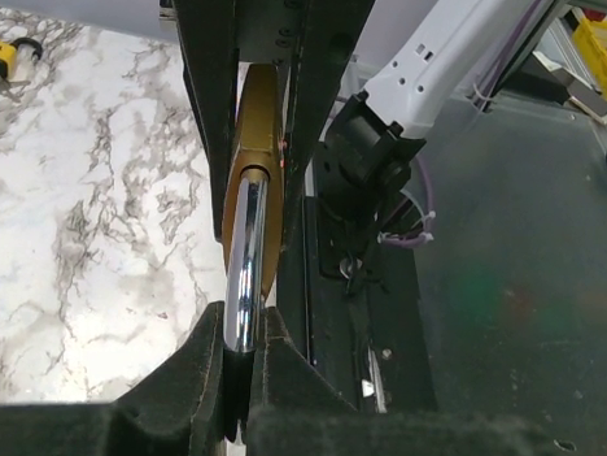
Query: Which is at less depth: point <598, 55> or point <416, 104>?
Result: point <416, 104>
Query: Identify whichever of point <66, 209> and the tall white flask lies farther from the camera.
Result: can't see any tall white flask
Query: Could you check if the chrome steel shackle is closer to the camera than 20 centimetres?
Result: yep
